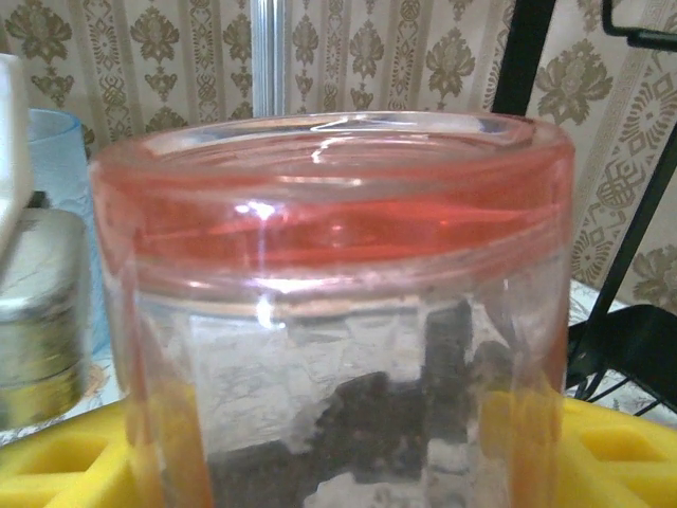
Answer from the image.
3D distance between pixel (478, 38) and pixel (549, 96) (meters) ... 0.102
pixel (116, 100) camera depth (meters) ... 0.603
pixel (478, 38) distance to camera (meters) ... 0.434
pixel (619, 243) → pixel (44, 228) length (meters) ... 0.439
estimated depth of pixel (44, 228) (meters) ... 0.071
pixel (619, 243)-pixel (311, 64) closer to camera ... pixel (619, 243)
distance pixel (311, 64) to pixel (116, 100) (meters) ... 0.298
